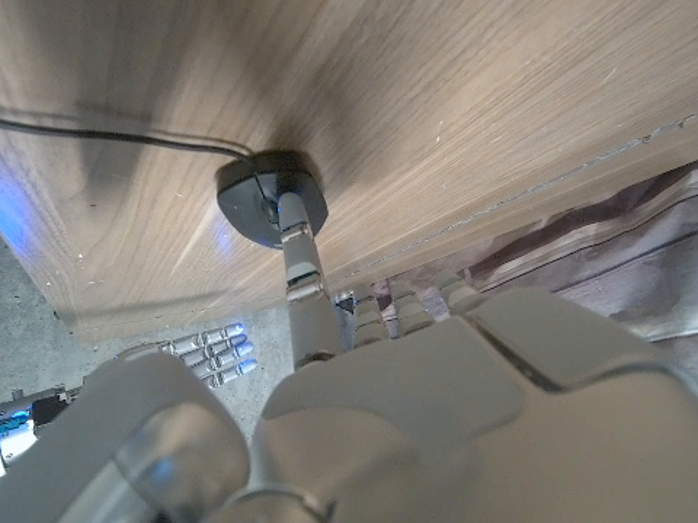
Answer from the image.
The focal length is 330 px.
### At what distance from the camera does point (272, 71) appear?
124 millimetres

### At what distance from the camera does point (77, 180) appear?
155 millimetres

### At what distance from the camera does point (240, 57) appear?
114 millimetres

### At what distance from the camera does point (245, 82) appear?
124 millimetres

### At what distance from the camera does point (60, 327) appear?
705 millimetres

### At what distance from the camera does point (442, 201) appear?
348 millimetres

